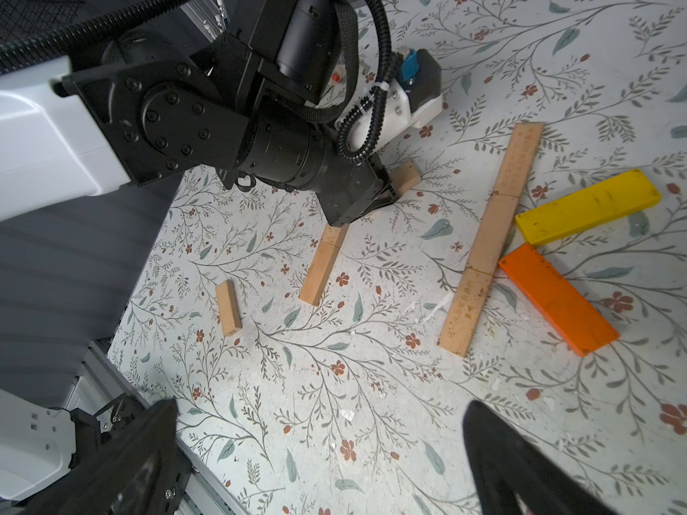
Tell me which of the spot at pixel (552, 126) and the orange block located at (558, 298) sits nearer to the lens.
Answer: When the spot at pixel (552, 126) and the orange block located at (558, 298) are compared by distance to the camera, the closer is the orange block located at (558, 298).
In terms of distance from the camera, does the spot at pixel (138, 461) exceed the spot at pixel (62, 169)? True or false?
Answer: false
camera to the spot at pixel (487, 184) distance pls
(Unit: inches) No need to be exact.
Answer: The depth of the spot at pixel (487, 184) is 13 in.
Tell me if the spot at pixel (9, 143) is beyond 1.9 in from the camera. True or false?
Answer: true
Tell me which of the spot at pixel (85, 108) and the spot at pixel (487, 138) sits nearer to the lens.
Answer: Looking at the spot at pixel (85, 108) and the spot at pixel (487, 138), the camera sits closer to the spot at pixel (85, 108).
Calculate the distance from the spot at pixel (138, 461) to the orange block located at (558, 298). (Unit: inches) No need to be exact.
Answer: In the real scene, the spot at pixel (138, 461) and the orange block located at (558, 298) are separated by 11 in, point to point.
I need the actual distance from the spot at pixel (487, 184) to the spot at pixel (9, 143), not the on-screen one. (Unit: inches) No need to be exact.
Answer: The actual distance between the spot at pixel (487, 184) and the spot at pixel (9, 143) is close to 14 in.
What is the Euclidean distance between the spot at pixel (552, 126) and the spot at pixel (62, 169) (inches)? No need to be exact.
Answer: Straight-line distance, the spot at pixel (552, 126) to the spot at pixel (62, 169): 16 in.
